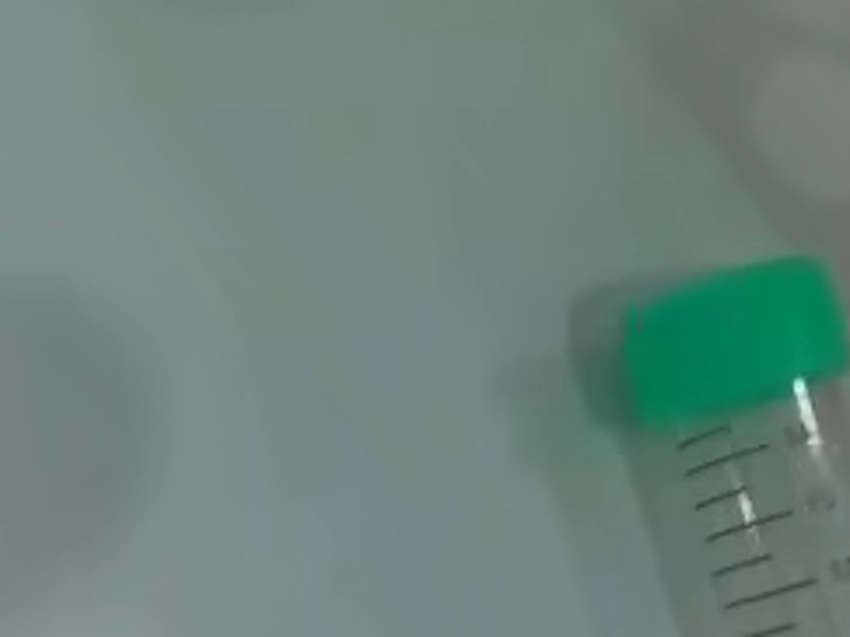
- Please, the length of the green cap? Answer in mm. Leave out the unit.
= 20
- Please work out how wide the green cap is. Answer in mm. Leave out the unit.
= 12
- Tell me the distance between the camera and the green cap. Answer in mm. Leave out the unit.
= 190
